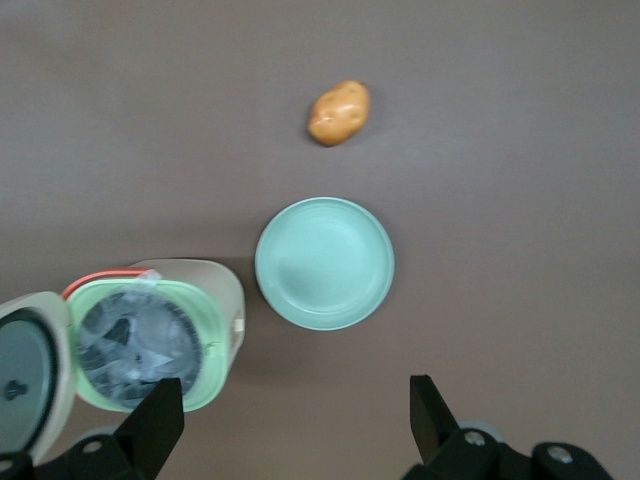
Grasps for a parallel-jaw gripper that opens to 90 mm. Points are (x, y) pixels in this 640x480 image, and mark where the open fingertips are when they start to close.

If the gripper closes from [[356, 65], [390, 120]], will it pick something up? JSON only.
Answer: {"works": false, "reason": "slips"}

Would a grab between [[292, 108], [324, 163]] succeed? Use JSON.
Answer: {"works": false, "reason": "slips"}

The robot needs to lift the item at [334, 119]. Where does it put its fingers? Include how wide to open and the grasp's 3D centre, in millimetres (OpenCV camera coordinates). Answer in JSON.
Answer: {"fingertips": [[322, 88], [356, 142]], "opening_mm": 87, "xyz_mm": [21, -174, 535]}

